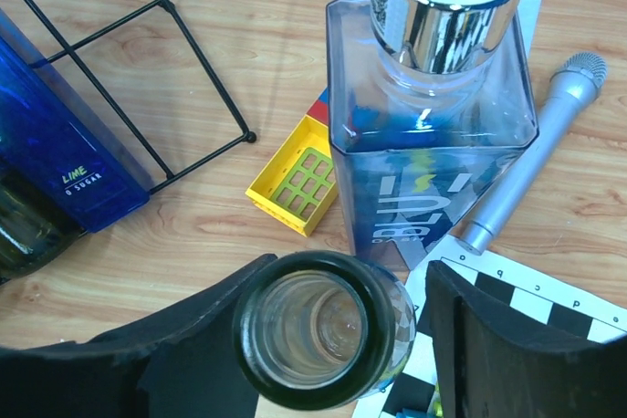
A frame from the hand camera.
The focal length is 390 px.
<question>what's the forward distance to the blue bottle @ [433, 119] from the fingertips along the gripper's pointing direction
Measure in mm. Just the number.</question>
<answer>6</answer>
<question>distance left right from fingers to the blue bottle @ [433, 119], in mm?</question>
<answer>24 to the right</answer>
<question>Determine whether the wine bottle @ [30, 230] is positioned to the right of the gripper in the frame. Reply YES or NO.</question>
<answer>NO</answer>
